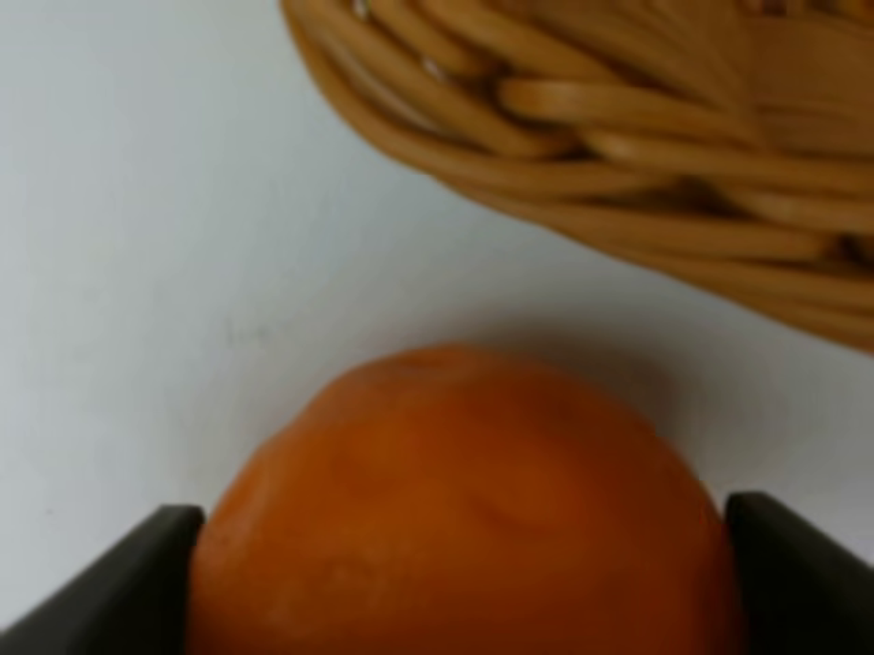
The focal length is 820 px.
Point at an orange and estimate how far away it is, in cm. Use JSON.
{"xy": [462, 501], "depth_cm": 8.7}
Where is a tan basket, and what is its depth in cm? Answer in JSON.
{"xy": [617, 126], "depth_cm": 5.8}
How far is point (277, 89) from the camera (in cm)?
12.6
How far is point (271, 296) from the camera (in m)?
0.132
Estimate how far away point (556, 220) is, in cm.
6.2
